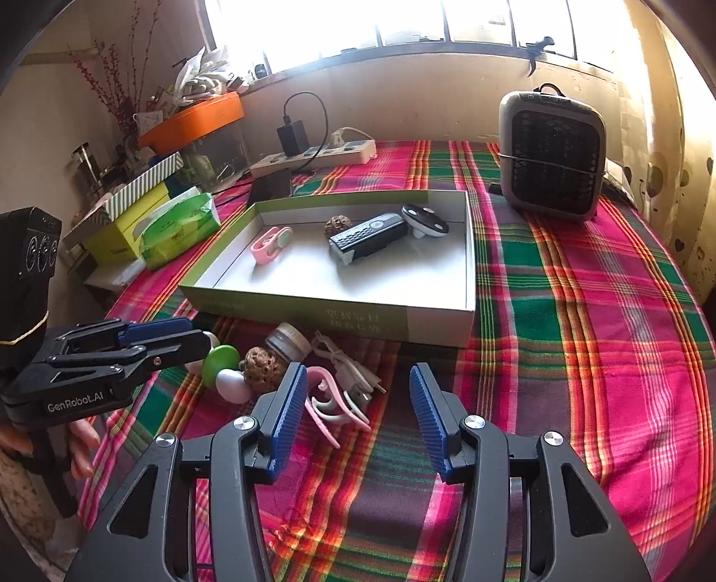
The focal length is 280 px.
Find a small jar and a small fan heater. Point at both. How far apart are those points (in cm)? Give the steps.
Small jar: at (287, 339), depth ≈ 16.4 cm
Small fan heater: at (552, 156), depth ≈ 18.7 cm
Difference in the image plane ≈ 28.1 cm
Depth difference = 18.7 - 16.4 = 2.3 cm
Total distance = sqrt(difference in the image plane^2 + depth difference^2) = sqrt(28.1^2 + 2.3^2) = 28.2 cm
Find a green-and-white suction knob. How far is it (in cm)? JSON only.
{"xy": [222, 364], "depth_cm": 16.5}
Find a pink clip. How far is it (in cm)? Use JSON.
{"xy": [267, 244], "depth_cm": 25.8}
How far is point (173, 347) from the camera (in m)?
0.133
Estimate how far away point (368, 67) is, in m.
0.423
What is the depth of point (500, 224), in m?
0.243
